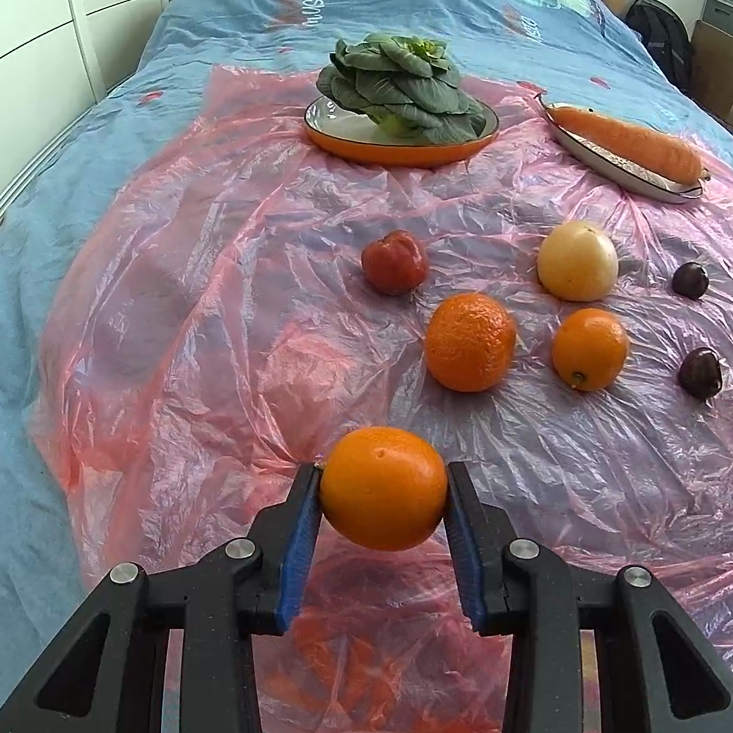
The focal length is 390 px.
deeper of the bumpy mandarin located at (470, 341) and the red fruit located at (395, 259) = red fruit
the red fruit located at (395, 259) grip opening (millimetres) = 33
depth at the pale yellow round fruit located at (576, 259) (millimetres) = 195
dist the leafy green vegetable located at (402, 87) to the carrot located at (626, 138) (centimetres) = 22.4
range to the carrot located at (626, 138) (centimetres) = 27.4
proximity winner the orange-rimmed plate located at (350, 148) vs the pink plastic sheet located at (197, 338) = pink plastic sheet
